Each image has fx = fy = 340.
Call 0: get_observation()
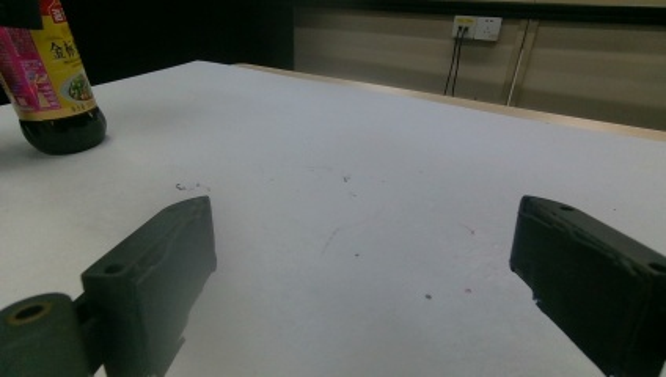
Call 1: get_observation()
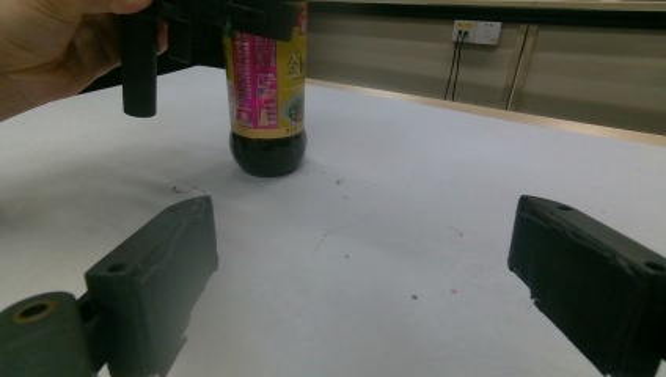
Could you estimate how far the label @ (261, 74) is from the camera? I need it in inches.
9.5
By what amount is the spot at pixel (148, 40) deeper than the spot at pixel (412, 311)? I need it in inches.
2.8
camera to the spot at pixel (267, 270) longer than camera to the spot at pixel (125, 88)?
No.
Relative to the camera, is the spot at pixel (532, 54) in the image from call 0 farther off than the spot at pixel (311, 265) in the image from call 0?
Yes.
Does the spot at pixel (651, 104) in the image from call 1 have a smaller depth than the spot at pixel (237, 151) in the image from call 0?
No.
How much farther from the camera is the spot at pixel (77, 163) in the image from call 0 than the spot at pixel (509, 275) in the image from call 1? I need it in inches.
4.6
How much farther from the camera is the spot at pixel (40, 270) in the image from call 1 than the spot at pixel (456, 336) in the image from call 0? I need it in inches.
1.8
